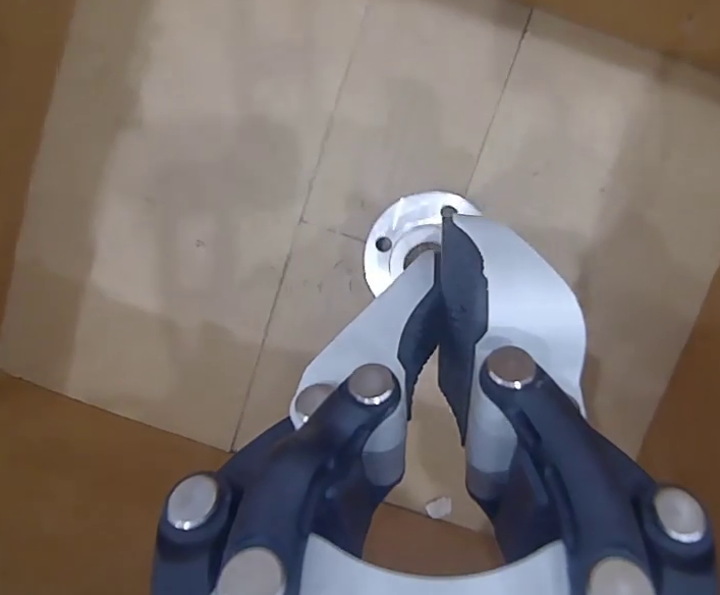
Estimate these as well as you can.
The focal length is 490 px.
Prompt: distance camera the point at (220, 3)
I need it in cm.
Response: The depth is 19.8 centimetres.

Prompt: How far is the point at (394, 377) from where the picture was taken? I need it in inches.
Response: The point at (394, 377) sits about 3.6 inches away.

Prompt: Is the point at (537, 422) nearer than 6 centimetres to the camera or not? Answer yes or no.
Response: No.

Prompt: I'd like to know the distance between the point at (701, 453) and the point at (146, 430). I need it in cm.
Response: 23.2 centimetres or so.

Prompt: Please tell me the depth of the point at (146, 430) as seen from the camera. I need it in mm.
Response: 239 millimetres.

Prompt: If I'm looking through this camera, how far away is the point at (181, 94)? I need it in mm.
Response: The depth is 209 millimetres.

